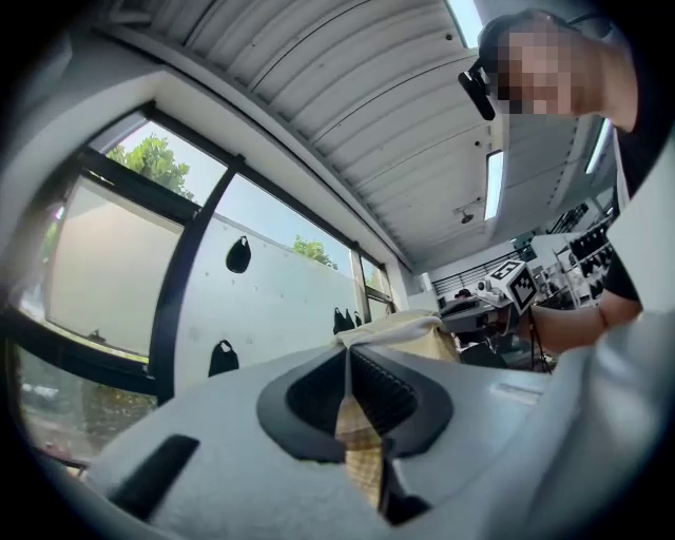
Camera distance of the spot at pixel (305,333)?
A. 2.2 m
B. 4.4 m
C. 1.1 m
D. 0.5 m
C
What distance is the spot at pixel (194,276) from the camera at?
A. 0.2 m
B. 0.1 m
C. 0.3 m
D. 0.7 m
D
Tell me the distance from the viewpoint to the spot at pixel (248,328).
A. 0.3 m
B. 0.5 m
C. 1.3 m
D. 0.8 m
D
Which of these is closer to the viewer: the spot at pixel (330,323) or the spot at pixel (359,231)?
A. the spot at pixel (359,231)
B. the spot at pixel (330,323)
B
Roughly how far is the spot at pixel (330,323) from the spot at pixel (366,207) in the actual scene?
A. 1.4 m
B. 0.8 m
A
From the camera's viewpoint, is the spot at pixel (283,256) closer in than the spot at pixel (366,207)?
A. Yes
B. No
A
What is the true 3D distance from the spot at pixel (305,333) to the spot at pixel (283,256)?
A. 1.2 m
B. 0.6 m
B
